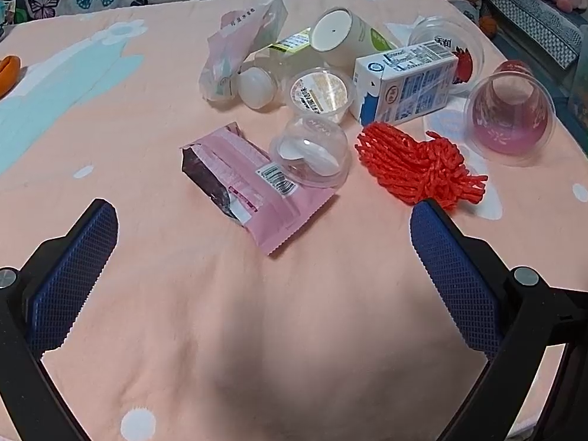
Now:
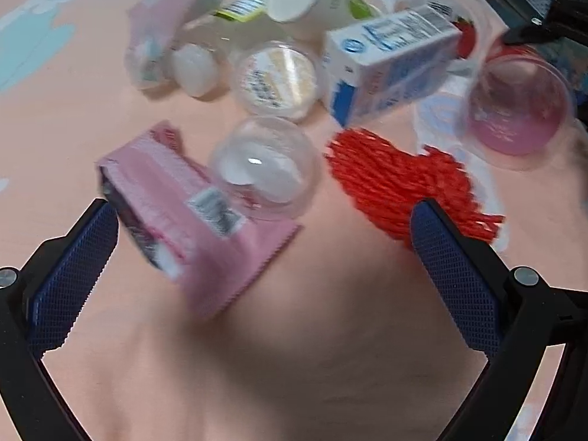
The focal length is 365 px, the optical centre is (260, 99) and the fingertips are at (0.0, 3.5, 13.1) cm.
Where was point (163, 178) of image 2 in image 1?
[238, 155]
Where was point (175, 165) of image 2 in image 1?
[246, 147]
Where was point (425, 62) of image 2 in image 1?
[431, 81]
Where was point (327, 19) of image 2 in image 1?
[356, 49]
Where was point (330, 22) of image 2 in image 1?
[358, 51]
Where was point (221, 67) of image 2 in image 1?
[276, 87]
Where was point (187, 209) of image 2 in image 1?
[256, 175]
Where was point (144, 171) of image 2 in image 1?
[223, 150]
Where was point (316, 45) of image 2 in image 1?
[348, 70]
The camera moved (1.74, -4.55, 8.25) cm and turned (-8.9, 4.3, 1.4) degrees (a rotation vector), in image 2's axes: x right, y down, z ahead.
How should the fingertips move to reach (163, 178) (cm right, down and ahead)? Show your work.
Same point in image 1: (238, 155)
Lens distortion: small
Corrected for the turn = (238, 155) rotated by (8.9, -4.3, -1.4) degrees = (211, 99)
Parallax in y = 99 - 178 = -79 px
Pixels from centre = 99 - 99 = 0 px
Depth = (focal length * move down - pixels from centre * move ahead) / parallax = (365 * (-4.55) - 0 * 8.25) / (-79) = (-1660.75 - 0) / (-79) = -1660.75 / (-79) = 21.0 cm
Right of the camera: about -5.8 cm
Down from the camera: about 4.7 cm
From the fingertips = (right, down, depth) - fingertips = (-5.8, 4.7, 21.0) - (0.0, 3.5, 13.1) = (-5.8, 1.2, 7.9) cm
If I closed now, would that point be between the fingertips? no
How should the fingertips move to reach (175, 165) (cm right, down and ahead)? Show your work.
Same point in image 1: (246, 147)
Lens distortion: small
Corrected for the turn = (246, 147) rotated by (8.9, -4.3, -1.4) degrees = (219, 91)
Parallax in y = 91 - 165 = -74 px
Pixels from centre = 91 - 99 = -8 px
Depth = (focal length * move down - pixels from centre * move ahead) / parallax = (365 * (-4.55) - (-8) * 8.25) / (-74) = (-1660.75 - (-66)) / (-74) = -1594.75 / (-74) = 21.6 cm
Right of the camera = (x - centre x) * depth / focal length = (175 - 260) * 21.6 / 365 = -5.0 cm
Down from the camera = (y - centre y) * depth / focal length = (165 - 99) * 21.6 / 365 = 3.9 cm
From the fingertips = (right, down, depth) - fingertips = (-5.0, 3.9, 21.6) - (0.0, 3.5, 13.1) = (-5.0, 0.4, 8.5) cm
If I closed now, would that point be between the fingertips? no
